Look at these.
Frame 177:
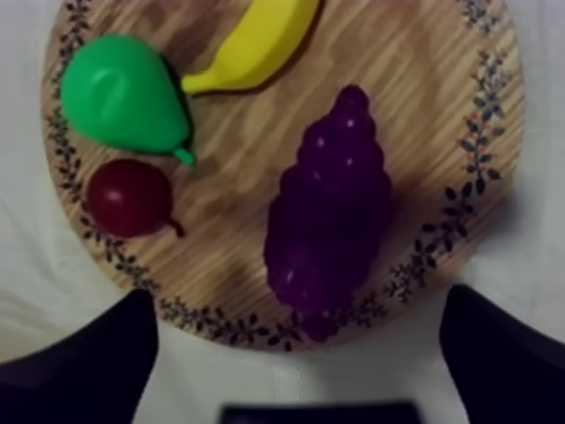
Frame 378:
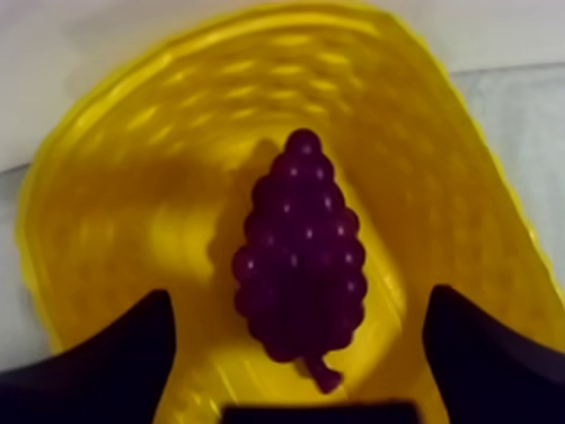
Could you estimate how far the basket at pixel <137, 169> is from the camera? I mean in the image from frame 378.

~23.0 centimetres.

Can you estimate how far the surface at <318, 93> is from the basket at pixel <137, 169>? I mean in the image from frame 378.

~10.9 centimetres.

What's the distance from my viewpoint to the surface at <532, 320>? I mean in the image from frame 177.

~24.5 centimetres.

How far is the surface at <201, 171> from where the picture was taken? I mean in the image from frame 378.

~27.3 centimetres.

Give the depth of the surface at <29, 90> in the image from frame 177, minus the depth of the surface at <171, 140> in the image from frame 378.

6.7 centimetres.

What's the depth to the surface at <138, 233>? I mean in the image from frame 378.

~25.1 centimetres.

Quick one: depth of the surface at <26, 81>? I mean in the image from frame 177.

~30.4 centimetres.

